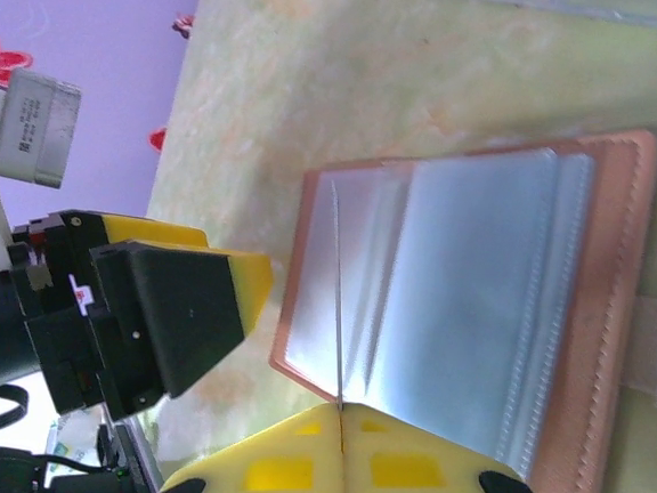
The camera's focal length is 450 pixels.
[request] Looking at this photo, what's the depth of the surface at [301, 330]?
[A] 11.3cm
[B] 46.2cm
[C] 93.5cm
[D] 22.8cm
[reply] D
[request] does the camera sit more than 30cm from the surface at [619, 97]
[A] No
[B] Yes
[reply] A
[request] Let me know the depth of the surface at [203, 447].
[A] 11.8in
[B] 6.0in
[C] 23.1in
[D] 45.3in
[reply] A
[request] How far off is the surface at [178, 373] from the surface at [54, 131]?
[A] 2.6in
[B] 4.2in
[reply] B
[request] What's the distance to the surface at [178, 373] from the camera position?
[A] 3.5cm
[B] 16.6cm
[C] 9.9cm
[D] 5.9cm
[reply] B
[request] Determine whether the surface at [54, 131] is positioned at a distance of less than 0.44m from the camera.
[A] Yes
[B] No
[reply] A
